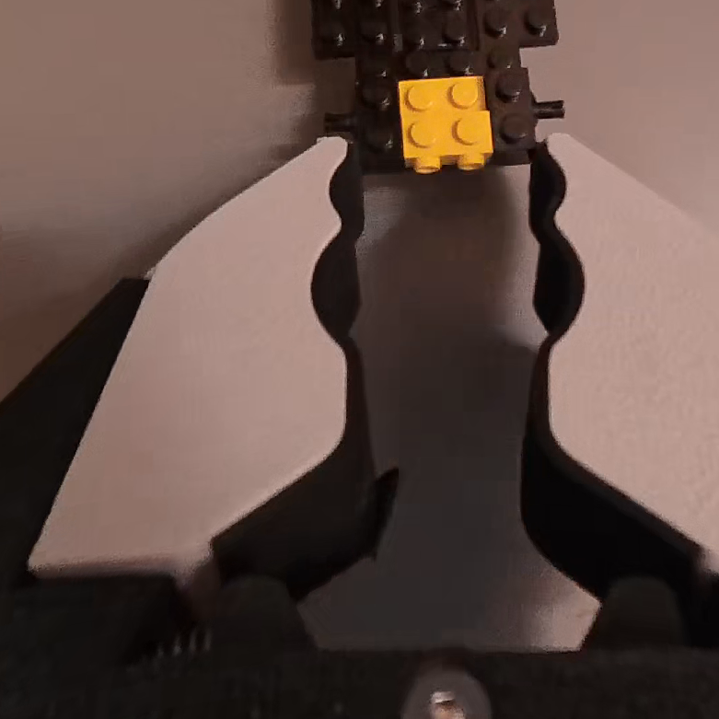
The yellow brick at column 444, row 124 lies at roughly 0.126 m from the camera.
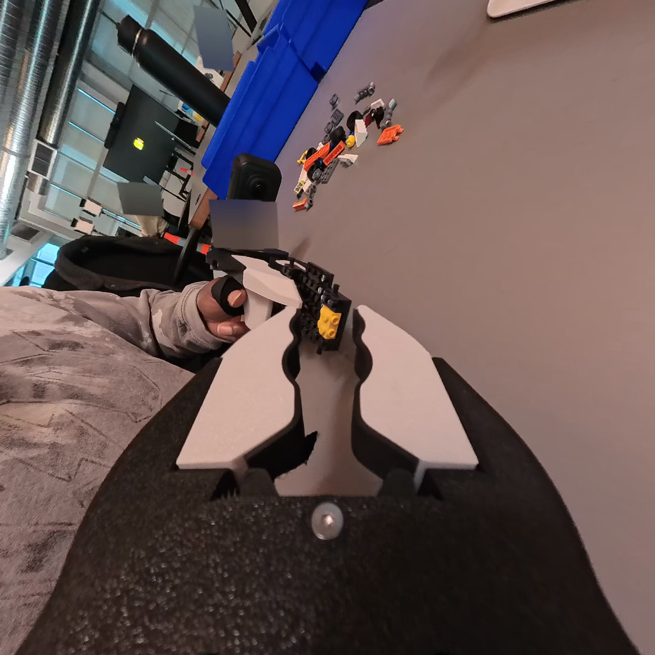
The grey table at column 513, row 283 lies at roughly 0.151 m from the camera.
